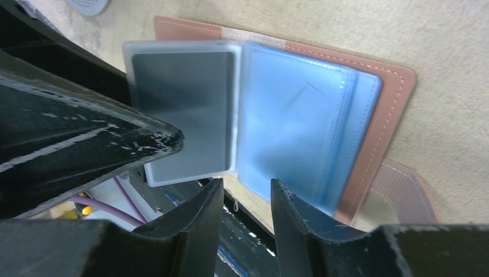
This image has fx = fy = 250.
Fingertips: closer than 100 millimetres to the silver card at pixel (178, 109)?
yes
